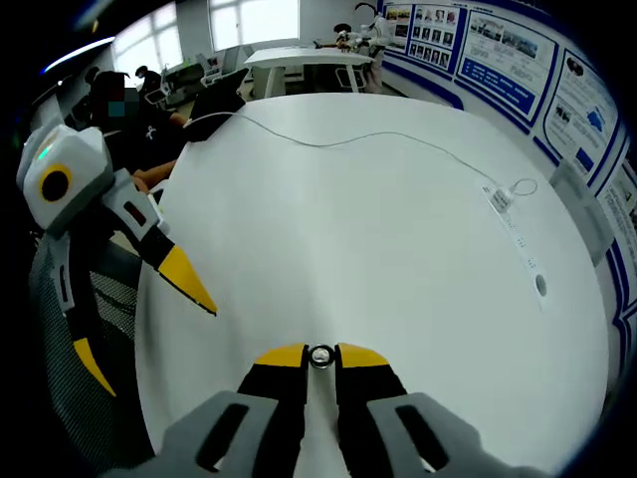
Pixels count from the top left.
Distance (the spot at (143, 199), the spot at (395, 91)) (centimeters) = 386
Distance (the spot at (196, 269), the spot at (314, 342)) (centimeters) = 15
Distance (the spot at (440, 106), the spot at (304, 168)) (centimeters) = 69
measured depth of the spot at (304, 168) (centimeters) = 30
the spot at (395, 91) depth value (centimeters) = 266
the spot at (143, 199) camera distance (centimeters) = 11
depth at the spot at (440, 106) (centimeters) = 58
